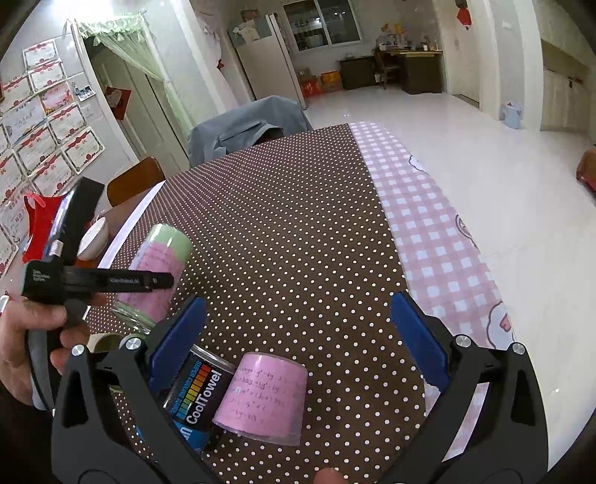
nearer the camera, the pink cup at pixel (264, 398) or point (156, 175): The pink cup at pixel (264, 398).
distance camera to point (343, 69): 136.8 in.
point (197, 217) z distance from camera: 16.5 in.
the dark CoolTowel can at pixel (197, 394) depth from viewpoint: 5.2 in.
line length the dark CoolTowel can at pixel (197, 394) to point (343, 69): 183.2 in.
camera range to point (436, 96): 102.2 in.
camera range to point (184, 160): 84.7 in.
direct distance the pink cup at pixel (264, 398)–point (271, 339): 3.4 in.
